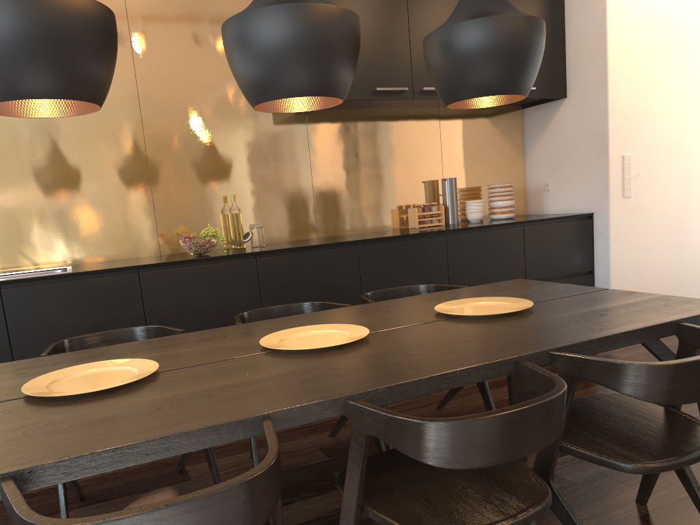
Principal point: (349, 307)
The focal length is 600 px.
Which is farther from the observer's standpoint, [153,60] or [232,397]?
[153,60]

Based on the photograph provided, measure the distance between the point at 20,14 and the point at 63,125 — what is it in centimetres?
240

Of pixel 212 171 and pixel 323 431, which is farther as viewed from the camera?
pixel 212 171

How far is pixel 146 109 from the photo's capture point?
145 inches

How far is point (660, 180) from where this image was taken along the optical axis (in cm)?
441

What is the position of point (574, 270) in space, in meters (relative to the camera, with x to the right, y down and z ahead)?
(1.62, -0.27, 4.36)

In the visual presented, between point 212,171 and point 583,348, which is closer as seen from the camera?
point 583,348

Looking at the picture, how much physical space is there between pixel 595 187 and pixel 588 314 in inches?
106

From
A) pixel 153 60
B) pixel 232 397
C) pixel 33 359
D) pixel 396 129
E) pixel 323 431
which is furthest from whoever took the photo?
pixel 396 129

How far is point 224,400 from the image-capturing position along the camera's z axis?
141 centimetres

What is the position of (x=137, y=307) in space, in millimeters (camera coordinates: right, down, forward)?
(-1102, 0, 3130)

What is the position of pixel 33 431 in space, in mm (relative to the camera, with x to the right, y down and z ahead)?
(-685, 268, 1310)

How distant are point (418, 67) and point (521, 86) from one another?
6.83 feet

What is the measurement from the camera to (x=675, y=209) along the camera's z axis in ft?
14.8

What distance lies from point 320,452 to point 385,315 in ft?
2.74

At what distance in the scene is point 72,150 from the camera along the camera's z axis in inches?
139

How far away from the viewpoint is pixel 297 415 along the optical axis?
133 cm

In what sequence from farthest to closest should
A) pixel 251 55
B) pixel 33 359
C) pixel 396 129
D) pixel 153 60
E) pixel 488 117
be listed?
pixel 488 117 > pixel 396 129 > pixel 153 60 > pixel 33 359 > pixel 251 55

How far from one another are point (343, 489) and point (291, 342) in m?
0.58

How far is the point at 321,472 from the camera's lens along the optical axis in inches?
101

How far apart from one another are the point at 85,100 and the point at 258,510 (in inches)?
43.4

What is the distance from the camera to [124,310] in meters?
3.11

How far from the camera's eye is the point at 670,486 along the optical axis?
2.19m
